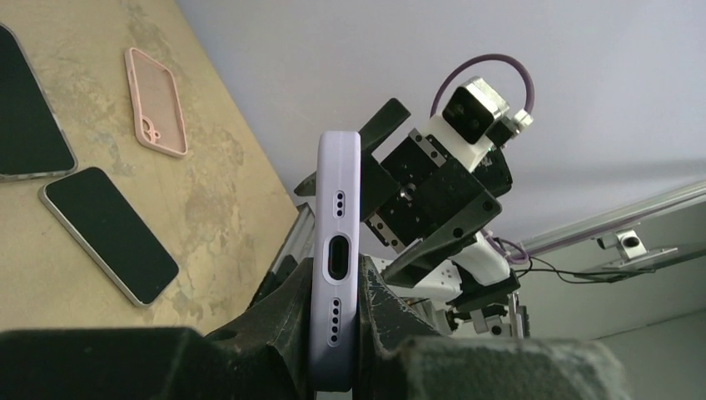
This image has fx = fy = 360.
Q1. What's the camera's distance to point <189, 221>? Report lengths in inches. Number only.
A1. 18.7

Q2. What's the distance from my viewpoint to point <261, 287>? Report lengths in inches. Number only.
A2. 22.3

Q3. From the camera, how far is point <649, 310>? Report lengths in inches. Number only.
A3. 104.4

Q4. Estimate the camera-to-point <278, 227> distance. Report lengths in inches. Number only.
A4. 27.3

